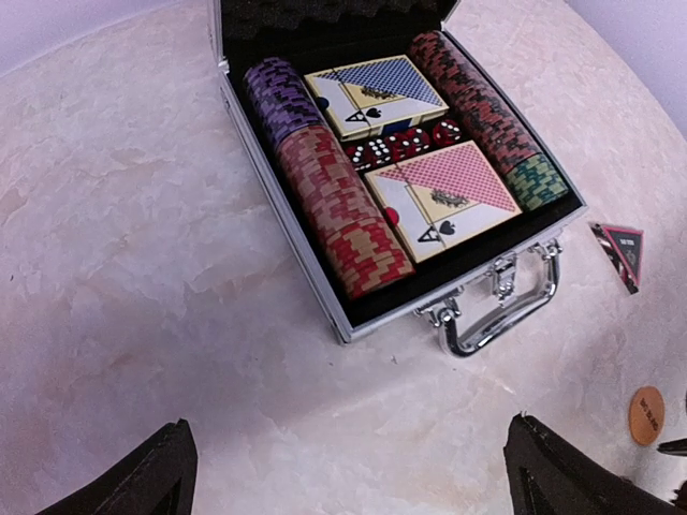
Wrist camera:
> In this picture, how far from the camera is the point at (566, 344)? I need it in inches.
9.2 inches
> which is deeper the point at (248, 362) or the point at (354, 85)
the point at (354, 85)
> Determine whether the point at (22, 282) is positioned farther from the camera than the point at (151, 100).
no
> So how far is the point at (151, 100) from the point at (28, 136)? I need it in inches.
4.8 inches
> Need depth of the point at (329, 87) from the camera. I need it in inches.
10.0 inches
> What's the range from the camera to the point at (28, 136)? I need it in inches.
9.2 inches
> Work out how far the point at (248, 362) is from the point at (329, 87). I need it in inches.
7.6 inches
